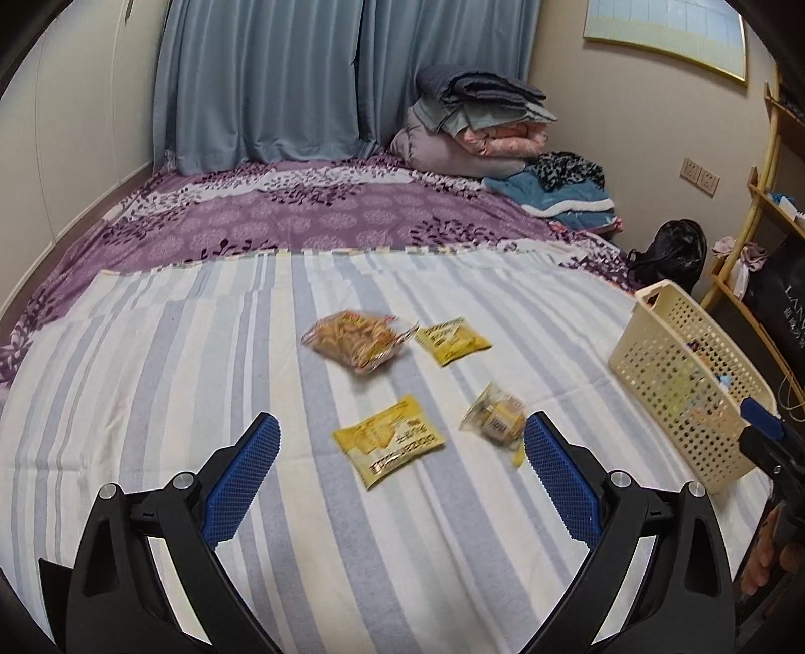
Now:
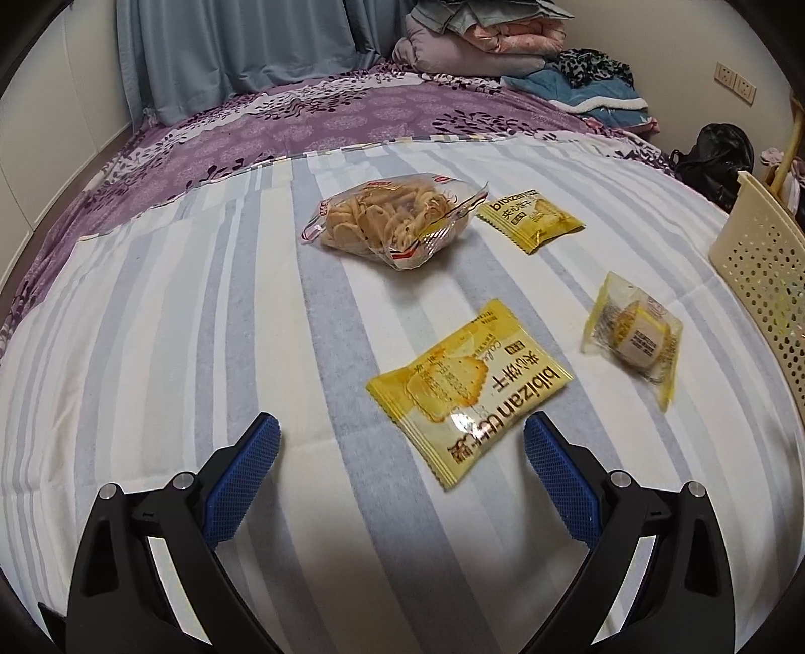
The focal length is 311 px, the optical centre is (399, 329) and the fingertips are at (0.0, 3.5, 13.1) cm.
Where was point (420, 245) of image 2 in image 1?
[370, 362]
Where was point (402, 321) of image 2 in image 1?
[356, 402]
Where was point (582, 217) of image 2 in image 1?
[493, 338]
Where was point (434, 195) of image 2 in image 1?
[383, 330]
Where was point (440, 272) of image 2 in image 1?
[382, 375]
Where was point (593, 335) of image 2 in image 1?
[471, 419]
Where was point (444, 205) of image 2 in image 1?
[387, 337]
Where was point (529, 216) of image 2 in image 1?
[447, 340]
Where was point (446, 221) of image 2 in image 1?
[386, 347]
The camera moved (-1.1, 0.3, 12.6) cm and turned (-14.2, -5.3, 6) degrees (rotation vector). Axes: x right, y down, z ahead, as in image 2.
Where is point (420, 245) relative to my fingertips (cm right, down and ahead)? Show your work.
Match in image 1: (370, 362)
Lens distortion: small
Corrected for the turn = (370, 362) rotated by (14.2, 5.3, -6) degrees = (398, 286)
Disparity in y = 286 - 245 = 41 px
Pixels from centre = 286 - 329 = -43 px
Depth = (focal length × move down - pixels from centre × move ahead) / disparity = (311 × 0.3 - (-43) × 12.6) / 41 = (93.3 - (-541.8)) / 41 = 635.1 / 41 = 15.5 cm
Right of the camera = (x - centre x) × depth / focal length = (420 - 399) × 15.5 / 311 = 1.0 cm
Down from the camera = (y - centre y) × depth / focal length = (245 - 329) × 15.5 / 311 = -4.2 cm
From the fingertips = (right, down, depth) - fingertips = (1.0, -4.2, 15.5) - (0.0, 3.5, 13.1) = (1.0, -7.7, 2.4) cm
If I closed now, would that point be between the fingertips? no
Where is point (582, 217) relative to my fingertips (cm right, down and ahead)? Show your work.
Match in image 1: (493, 338)
Lens distortion: too large to triangulate
Depth by eye ≈ 21.6 cm
Right of the camera ≈ 15.5 cm
Down from the camera ≈ -9.5 cm
From the fingertips = (right, down, depth) - fingertips = (15.5, -9.5, 21.6) - (0.0, 3.5, 13.1) = (15.5, -13.0, 8.5) cm
If I closed now, would that point be between the fingertips? no
